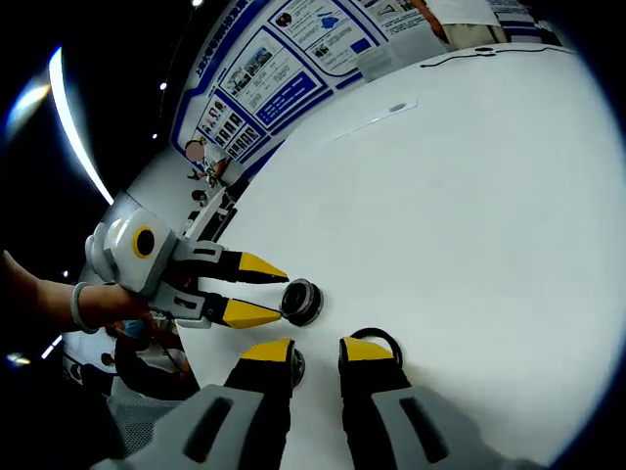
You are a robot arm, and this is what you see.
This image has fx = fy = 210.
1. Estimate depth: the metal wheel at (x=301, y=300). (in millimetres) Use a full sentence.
The camera sees the metal wheel at (x=301, y=300) at a depth of 176 millimetres.
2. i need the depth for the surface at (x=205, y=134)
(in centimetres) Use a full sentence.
The range from the camera to the surface at (x=205, y=134) is 292.2 centimetres.
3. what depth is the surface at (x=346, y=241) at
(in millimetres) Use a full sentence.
The z-distance from the camera to the surface at (x=346, y=241) is 213 millimetres.
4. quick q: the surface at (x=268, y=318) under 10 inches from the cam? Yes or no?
Yes.
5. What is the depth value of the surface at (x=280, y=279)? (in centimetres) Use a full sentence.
The surface at (x=280, y=279) sits 18.6 centimetres from the camera.
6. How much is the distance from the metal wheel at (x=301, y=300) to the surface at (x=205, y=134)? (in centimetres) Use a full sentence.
Measured point to point, the metal wheel at (x=301, y=300) and the surface at (x=205, y=134) are 389.0 centimetres apart.
